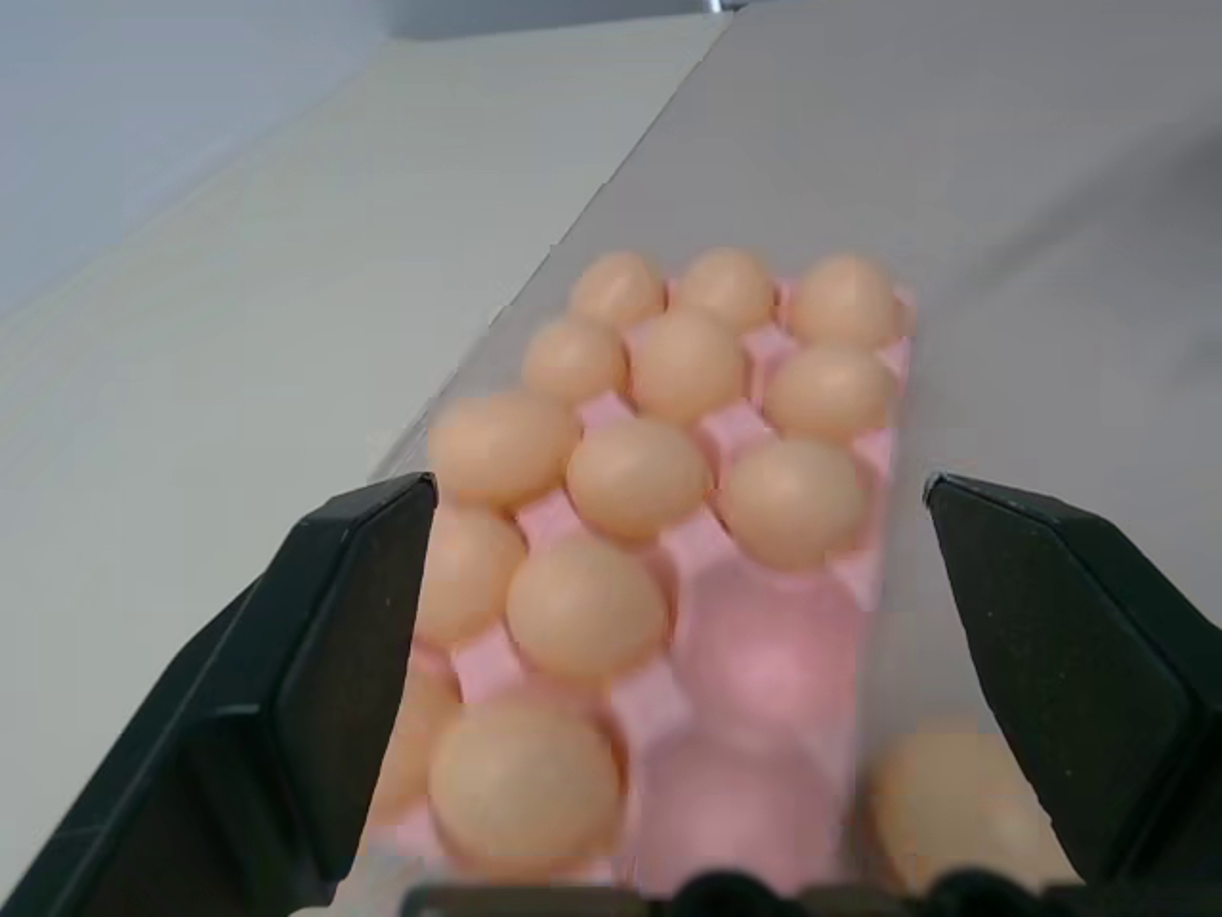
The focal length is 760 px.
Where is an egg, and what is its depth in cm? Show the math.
Location: (499, 447)
Endpoints: (504, 392), (504, 509)
Apparent span = 509 - 392 = 117 px
True span ≈ 3.6 cm
Depth = focal length * true span / apparent span = 760 * 3.6 / 117 = 23.4 cm
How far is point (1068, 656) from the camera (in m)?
0.074
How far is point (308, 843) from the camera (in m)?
0.067
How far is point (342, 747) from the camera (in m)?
0.071
